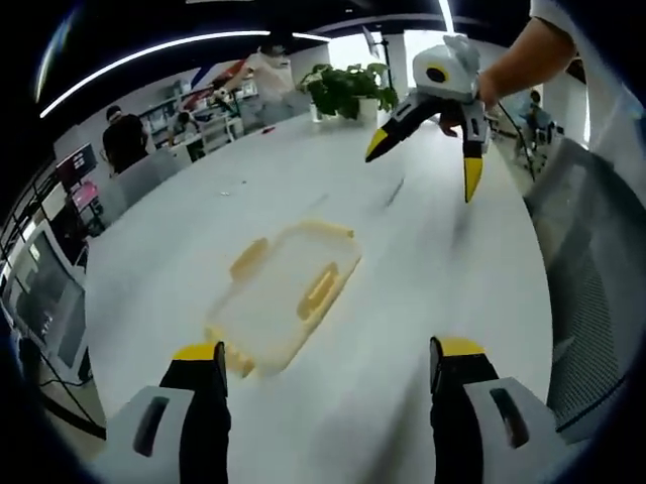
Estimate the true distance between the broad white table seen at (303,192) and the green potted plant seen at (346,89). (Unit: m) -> It's about 0.533 meters.
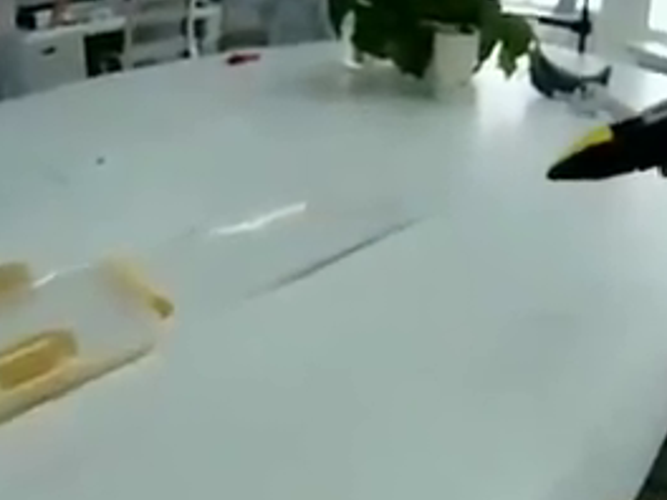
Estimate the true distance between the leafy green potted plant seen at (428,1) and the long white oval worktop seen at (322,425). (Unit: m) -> It's about 0.711 meters.
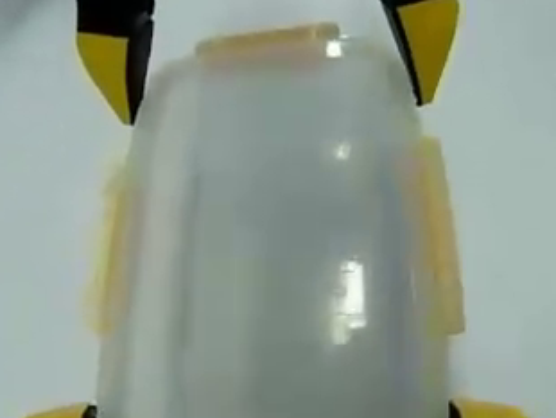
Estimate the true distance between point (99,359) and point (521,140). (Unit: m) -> It's about 0.267 meters.
